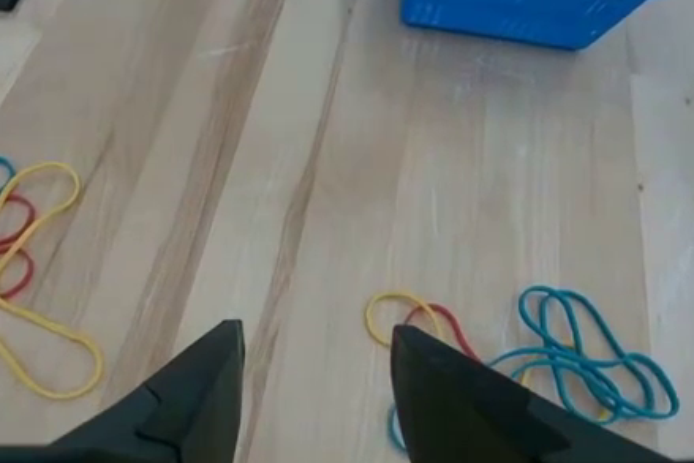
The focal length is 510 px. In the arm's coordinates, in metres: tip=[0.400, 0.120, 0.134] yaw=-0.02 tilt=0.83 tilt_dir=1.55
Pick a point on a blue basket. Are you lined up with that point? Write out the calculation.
Blue basket: pixel (554, 7)
Where the gripper would land if lowered straight down: (294, 431)
Error right in the image ≈ 0.157 m
Error up in the image ≈ 0.239 m
Image right, in the arm's axes = (cos(yaw), sin(yaw)) = (cos(-0.02), sin(-0.02)) = (1.000, -0.020)
Image up, in the arm's axes = (-sin(yaw), cos(yaw)) = (0.020, 1.000)
Move = error right × image right + error up × image up = 0.157 × (1.000, -0.020) + 0.239 × (0.020, 1.000) = (0.162, 0.236) m
Target = tip + move = (0.400, 0.120) + (0.162, 0.236) = (0.562, 0.356) m
Length of the move = √(0.162² + 0.236²) = 0.286 m
Lined up (within 0.02 m)? 0.286 ≥ 0.02, so no
